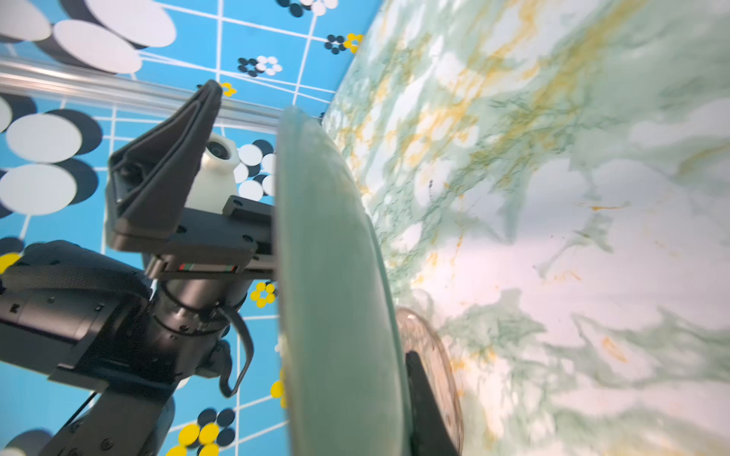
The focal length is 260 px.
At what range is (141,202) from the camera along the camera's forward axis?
0.121m

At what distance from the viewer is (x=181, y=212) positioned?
0.437 ft

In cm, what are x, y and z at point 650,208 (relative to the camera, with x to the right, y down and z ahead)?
(13.0, -0.6, 12.5)

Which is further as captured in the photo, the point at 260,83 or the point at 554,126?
the point at 260,83

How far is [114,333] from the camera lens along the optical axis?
0.179 m

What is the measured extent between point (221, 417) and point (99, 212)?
15.18 inches

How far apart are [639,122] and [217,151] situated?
0.991 feet

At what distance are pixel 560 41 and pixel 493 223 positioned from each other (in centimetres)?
11.6

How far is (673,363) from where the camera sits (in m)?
0.119

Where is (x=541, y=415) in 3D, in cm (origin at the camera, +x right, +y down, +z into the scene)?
(10.4, 12.2, 17.1)

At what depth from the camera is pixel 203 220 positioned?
0.564 feet

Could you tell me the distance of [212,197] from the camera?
218 mm

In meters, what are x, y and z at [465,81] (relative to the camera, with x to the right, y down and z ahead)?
(0.069, -0.115, 0.222)

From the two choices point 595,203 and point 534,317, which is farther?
point 534,317

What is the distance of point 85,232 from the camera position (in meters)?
0.411

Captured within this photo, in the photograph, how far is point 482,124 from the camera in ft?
0.681

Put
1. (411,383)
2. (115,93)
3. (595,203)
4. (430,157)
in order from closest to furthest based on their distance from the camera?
(411,383) < (595,203) < (430,157) < (115,93)

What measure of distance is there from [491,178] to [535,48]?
0.084 meters

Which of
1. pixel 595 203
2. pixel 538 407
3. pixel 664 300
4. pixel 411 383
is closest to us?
pixel 411 383

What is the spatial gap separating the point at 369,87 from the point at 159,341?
1.160 ft

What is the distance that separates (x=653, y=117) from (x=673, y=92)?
1.1 cm

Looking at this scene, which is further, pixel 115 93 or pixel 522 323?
pixel 115 93

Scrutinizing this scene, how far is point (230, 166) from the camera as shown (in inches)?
9.31
